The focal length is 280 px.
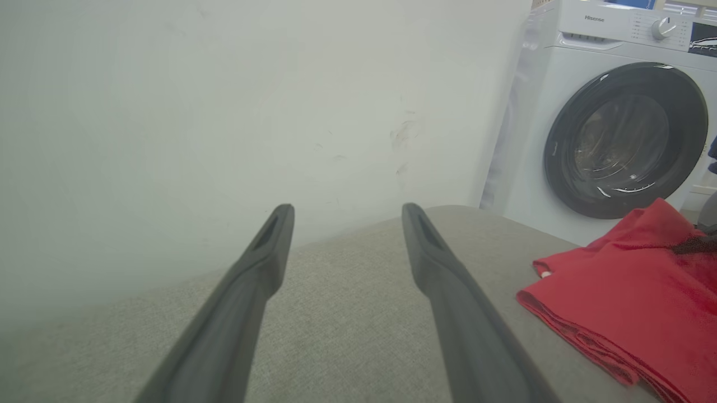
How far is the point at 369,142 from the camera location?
62.4 cm

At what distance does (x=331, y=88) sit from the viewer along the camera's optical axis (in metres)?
0.526

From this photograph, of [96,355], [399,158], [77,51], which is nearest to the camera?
[96,355]

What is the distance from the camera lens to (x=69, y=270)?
0.351 m

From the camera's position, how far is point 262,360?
0.196 meters

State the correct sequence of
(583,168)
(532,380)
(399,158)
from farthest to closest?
(583,168), (399,158), (532,380)

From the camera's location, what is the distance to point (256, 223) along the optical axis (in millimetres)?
511

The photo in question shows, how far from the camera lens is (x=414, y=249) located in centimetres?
8.8

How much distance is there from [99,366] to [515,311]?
344 millimetres

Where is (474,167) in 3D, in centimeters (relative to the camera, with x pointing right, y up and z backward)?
(39.4, 8.0, -92.5)

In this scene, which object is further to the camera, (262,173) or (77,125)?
(262,173)

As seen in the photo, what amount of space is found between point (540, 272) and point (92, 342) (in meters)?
0.447

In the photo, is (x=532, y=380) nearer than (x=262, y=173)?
Yes

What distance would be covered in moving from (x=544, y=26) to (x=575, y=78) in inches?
6.81

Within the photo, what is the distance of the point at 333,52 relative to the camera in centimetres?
50.5

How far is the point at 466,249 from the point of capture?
0.378 metres

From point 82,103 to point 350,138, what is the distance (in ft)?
1.378

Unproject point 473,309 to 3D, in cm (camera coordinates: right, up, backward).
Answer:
(2.7, -2.8, -6.3)

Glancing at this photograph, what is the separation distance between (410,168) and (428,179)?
0.094 meters

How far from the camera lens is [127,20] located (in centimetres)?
32.0

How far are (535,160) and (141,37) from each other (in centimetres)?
97.7

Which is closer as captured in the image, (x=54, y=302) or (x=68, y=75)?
(x=68, y=75)

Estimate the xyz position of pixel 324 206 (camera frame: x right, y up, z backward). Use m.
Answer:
(-0.073, -0.035, -0.601)
